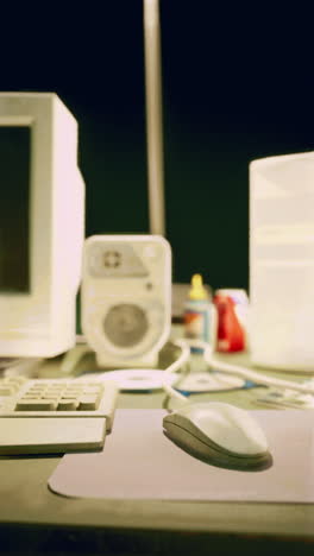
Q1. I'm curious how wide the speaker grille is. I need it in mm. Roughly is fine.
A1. 60 mm

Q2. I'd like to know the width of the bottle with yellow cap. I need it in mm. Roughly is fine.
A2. 41 mm

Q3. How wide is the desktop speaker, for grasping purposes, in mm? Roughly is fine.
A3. 120 mm

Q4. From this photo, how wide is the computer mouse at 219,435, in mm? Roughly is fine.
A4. 55 mm

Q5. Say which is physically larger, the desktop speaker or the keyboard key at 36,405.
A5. the desktop speaker

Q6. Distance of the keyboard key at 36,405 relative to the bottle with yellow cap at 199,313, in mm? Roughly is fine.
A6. 424 mm

